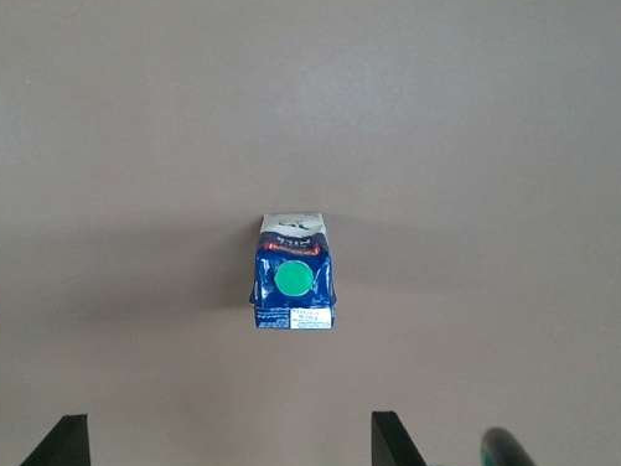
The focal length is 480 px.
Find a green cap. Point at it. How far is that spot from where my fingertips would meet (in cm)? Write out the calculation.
Where the fingertips would meet: pixel (230, 420), depth ~ 16.4 cm
Green cap: pixel (293, 278), depth ~ 43.6 cm
Ahead = object depth - fingertip depth = 43.6 - 16.4 = 27.2 cm
Right of the fingertips ~ 3.9 cm
Down from the fingertips ~ -3.1 cm
Distance = sqrt(ahead**2 + right**2 + down**2) = sqrt(27.2**2 + 3.9**2 + (-3.1)**2) = 27.7 cm
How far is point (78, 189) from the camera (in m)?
0.631
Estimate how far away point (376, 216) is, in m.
0.625
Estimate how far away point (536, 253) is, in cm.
62.8
